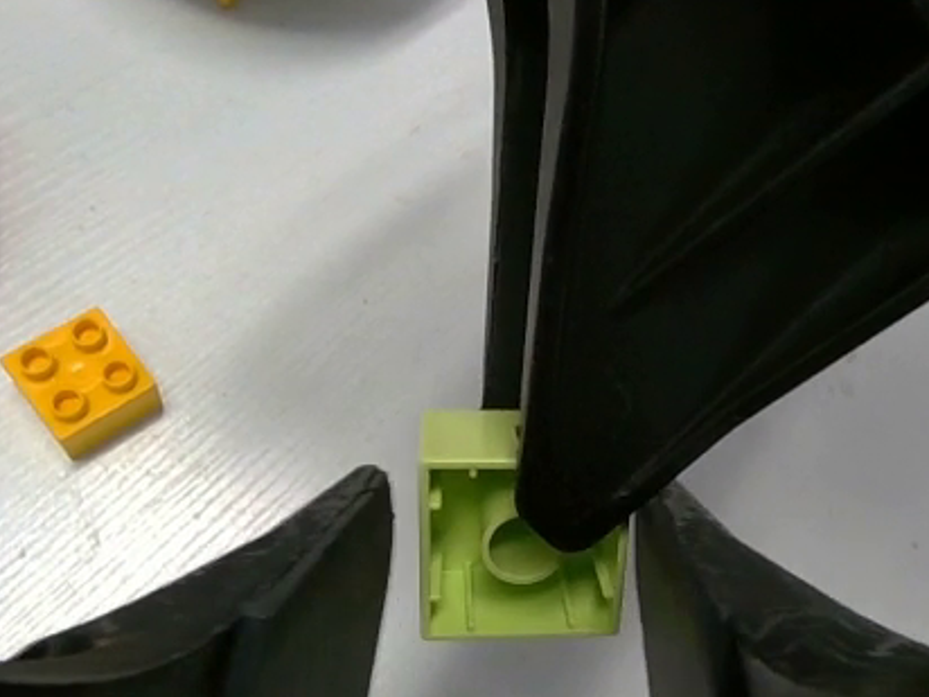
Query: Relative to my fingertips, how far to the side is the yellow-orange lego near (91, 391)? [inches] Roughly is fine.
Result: Left 5 inches.
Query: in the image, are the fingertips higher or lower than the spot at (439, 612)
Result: Higher.
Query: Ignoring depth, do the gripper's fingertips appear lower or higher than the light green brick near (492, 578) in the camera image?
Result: Higher.
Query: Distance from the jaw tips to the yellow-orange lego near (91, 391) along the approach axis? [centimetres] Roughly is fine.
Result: 8 centimetres.
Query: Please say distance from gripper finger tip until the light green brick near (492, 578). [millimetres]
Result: 17 millimetres.
